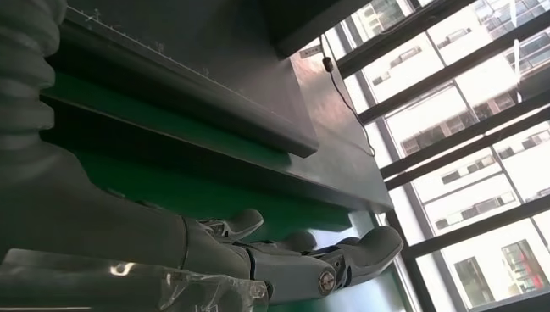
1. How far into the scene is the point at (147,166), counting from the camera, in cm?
31.2 cm
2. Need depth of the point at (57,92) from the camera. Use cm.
22.7 cm
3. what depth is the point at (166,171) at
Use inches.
12.8 in
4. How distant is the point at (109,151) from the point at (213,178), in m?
0.108 m
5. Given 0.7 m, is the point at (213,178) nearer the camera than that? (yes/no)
Yes
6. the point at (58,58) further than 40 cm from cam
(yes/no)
No
